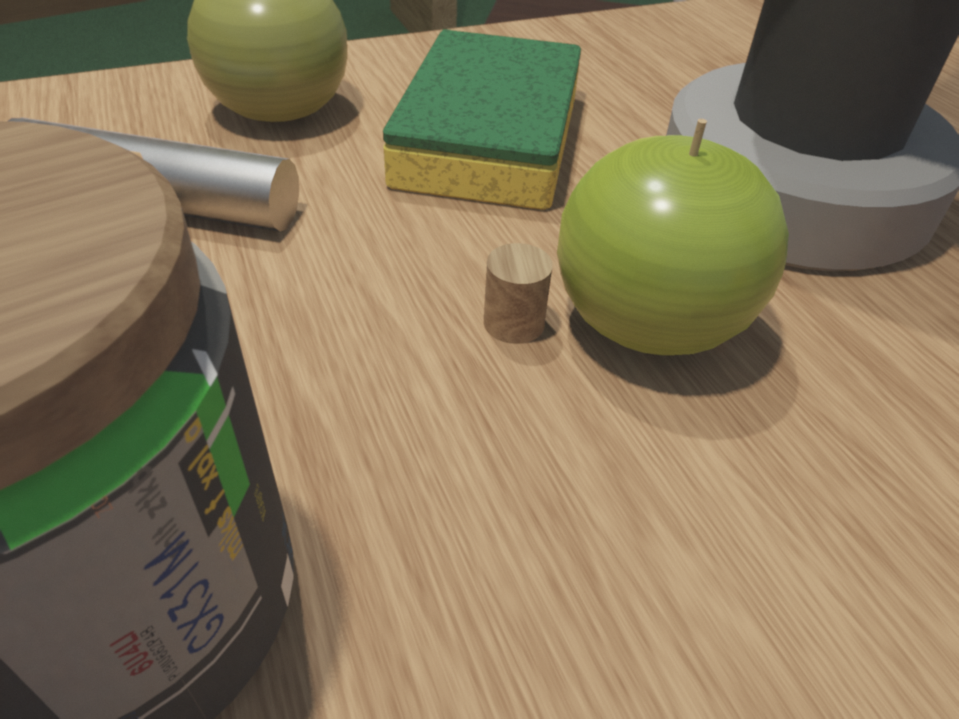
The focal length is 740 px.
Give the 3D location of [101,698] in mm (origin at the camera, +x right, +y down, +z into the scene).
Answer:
(-63, 57, 124)

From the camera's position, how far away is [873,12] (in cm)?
23.4

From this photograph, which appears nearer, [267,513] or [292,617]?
[267,513]

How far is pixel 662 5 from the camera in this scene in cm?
46.9

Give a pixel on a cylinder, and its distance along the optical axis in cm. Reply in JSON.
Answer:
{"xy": [516, 292], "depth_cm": 22.9}

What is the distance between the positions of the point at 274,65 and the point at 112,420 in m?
0.243

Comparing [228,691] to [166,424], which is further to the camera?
[228,691]

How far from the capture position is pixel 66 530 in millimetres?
97

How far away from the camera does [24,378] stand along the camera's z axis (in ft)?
0.286

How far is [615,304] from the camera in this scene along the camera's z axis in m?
0.212

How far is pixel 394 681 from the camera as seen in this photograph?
0.542ft

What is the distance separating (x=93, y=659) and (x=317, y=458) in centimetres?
9.5

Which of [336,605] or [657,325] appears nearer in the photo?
[336,605]

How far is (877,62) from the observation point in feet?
0.797

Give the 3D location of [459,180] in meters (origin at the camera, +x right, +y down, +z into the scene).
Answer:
(-0.008, -0.072, 0.296)

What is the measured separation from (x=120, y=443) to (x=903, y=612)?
0.591ft

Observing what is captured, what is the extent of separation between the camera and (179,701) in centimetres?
13.9

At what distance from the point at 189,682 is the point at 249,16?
25.5cm
